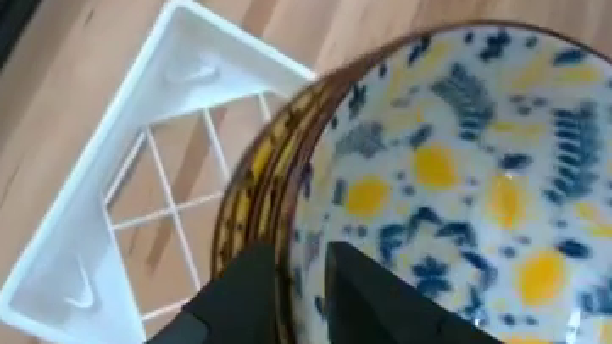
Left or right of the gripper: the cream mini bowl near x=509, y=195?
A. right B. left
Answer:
A.
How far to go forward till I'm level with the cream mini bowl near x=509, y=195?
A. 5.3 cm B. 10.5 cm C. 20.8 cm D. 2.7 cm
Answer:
A.
